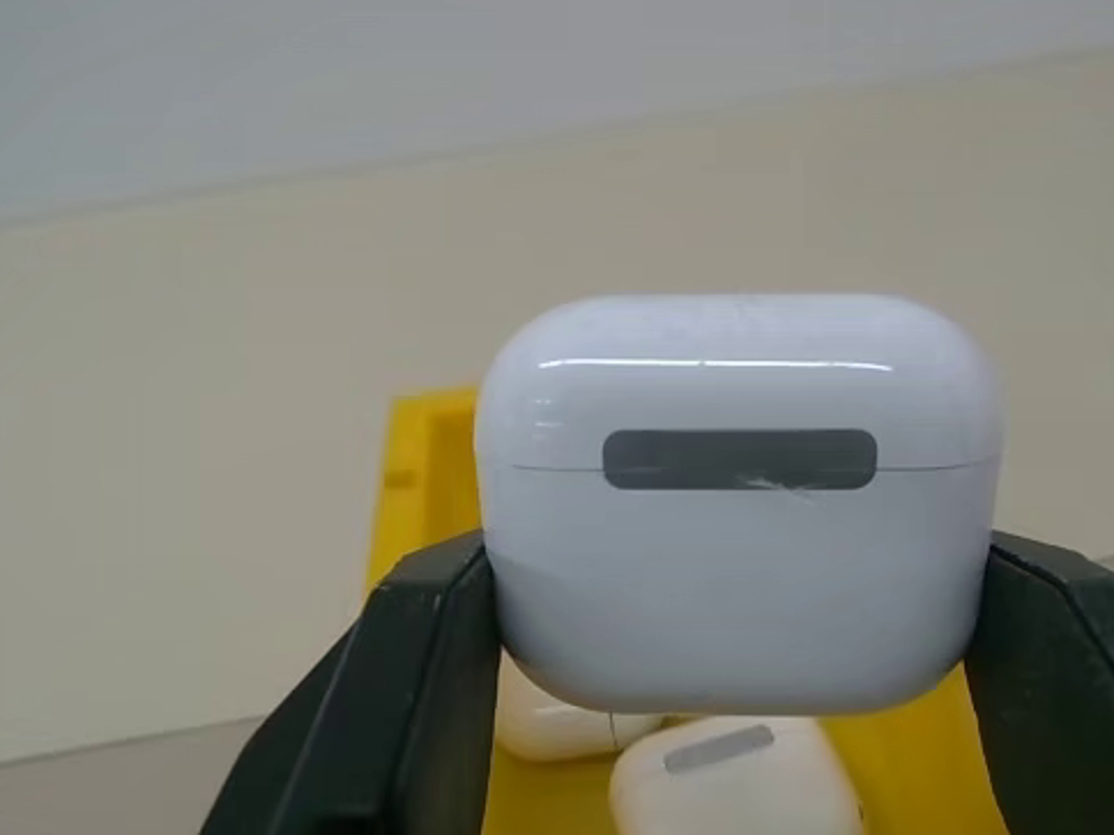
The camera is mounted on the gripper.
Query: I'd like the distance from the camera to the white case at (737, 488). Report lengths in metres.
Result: 0.082
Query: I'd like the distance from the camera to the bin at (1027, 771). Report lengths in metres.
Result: 0.080
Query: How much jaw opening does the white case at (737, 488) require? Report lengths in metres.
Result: 0.047
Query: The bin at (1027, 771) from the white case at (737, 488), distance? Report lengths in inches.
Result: 1.4
